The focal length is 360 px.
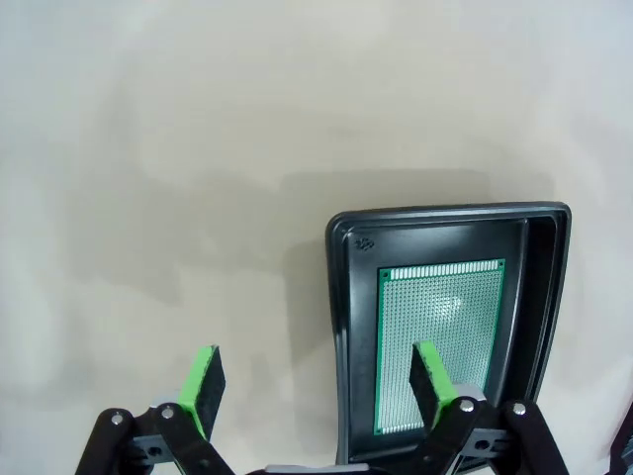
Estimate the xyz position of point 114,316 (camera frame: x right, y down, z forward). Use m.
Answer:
(-0.119, 0.044, 0.183)

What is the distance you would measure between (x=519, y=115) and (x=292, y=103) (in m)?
0.131

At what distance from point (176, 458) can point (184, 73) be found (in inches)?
6.50

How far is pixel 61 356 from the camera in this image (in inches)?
7.36

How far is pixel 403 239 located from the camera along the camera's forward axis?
0.186m

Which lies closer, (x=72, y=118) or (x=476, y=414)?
(x=476, y=414)

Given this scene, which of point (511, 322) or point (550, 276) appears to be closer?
point (550, 276)

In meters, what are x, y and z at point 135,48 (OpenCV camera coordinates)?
(-0.095, -0.101, 0.150)

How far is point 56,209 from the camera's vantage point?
0.165 metres

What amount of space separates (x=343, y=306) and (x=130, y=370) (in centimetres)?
14.3

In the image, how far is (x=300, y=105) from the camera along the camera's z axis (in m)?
0.166

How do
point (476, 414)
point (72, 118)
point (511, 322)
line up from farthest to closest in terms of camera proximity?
point (511, 322) > point (72, 118) > point (476, 414)

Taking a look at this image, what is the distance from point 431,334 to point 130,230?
0.182 m

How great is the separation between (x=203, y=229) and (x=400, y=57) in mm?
135

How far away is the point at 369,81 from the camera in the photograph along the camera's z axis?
0.542ft

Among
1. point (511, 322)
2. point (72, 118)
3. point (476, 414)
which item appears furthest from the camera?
point (511, 322)

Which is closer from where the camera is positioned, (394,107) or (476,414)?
(476,414)

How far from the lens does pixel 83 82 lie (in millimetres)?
151

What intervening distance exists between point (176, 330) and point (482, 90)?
0.218 m

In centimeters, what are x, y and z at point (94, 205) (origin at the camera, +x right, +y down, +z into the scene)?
(-12.1, -2.0, 16.8)

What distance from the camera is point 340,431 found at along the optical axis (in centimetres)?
17.3

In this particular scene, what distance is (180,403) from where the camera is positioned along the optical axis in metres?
0.101

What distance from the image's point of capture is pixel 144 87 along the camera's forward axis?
0.156m
